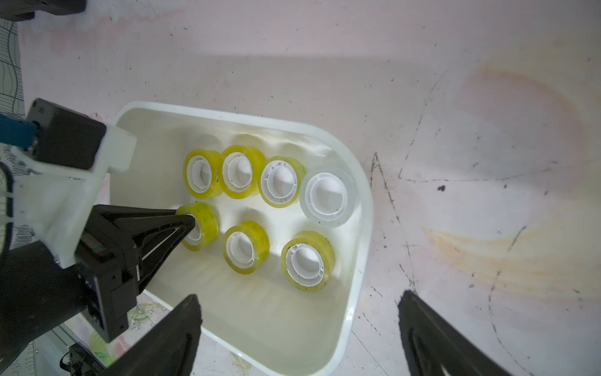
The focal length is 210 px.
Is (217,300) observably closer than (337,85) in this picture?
No

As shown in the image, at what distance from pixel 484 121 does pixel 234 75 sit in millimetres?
212

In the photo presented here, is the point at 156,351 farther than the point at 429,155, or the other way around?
the point at 429,155

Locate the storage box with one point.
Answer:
(367, 208)

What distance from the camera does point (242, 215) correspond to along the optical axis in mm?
227

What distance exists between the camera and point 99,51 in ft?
0.98

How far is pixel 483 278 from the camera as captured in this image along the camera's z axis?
14.9 cm

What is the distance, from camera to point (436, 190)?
154mm

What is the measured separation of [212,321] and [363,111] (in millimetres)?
204

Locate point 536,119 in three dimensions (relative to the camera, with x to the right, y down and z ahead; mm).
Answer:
(148, -37, 130)

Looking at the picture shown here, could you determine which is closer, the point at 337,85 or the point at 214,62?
the point at 337,85

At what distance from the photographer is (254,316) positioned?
186 mm

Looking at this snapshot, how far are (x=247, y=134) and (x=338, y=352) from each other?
17.8 cm

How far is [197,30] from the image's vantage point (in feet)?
0.74

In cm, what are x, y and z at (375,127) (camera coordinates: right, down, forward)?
(6.1, -4.2, 16.6)

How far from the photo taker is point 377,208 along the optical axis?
0.558 feet

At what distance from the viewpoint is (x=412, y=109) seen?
0.15 meters

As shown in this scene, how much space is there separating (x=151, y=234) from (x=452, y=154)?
25.1cm
